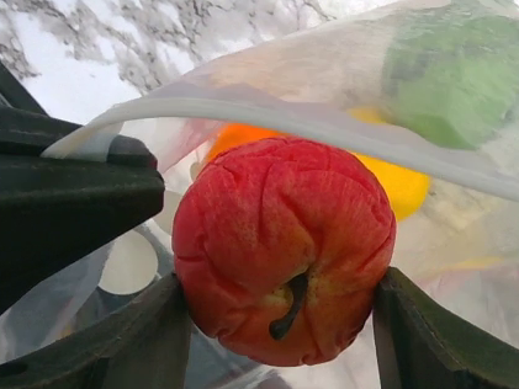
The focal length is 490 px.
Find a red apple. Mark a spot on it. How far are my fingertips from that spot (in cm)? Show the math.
Where the fingertips would meet: at (291, 278), depth: about 14.9 cm
Red apple: at (284, 224), depth: about 11.4 cm
Ahead = object depth - fingertip depth = 11.4 - 14.9 = -3.5 cm
Right of the fingertips: about 0.0 cm
Down from the fingertips: about -1.7 cm
Total distance = sqrt(ahead^2 + right^2 + down^2) = sqrt((-3.5)^2 + 0.0^2 + (-1.7)^2) = 3.9 cm
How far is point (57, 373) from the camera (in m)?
0.07
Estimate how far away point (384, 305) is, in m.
0.12
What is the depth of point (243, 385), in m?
0.37
